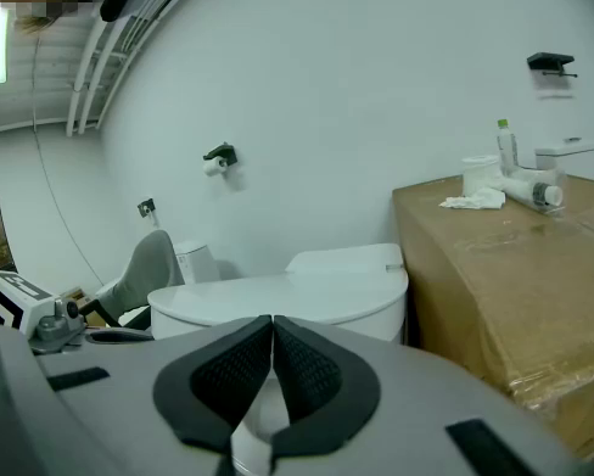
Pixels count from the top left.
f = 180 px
point (133, 172) distance to camera (centimetres) ... 138
which nearer point (351, 211) or point (404, 256) ... point (404, 256)
point (274, 56) vs point (237, 199) nearer ... point (274, 56)
depth reading for point (139, 186) (centimetres) ... 141
spatial distance point (139, 186) to point (351, 211) (centimetres) ... 196
camera range to point (140, 320) (centimetres) ... 29
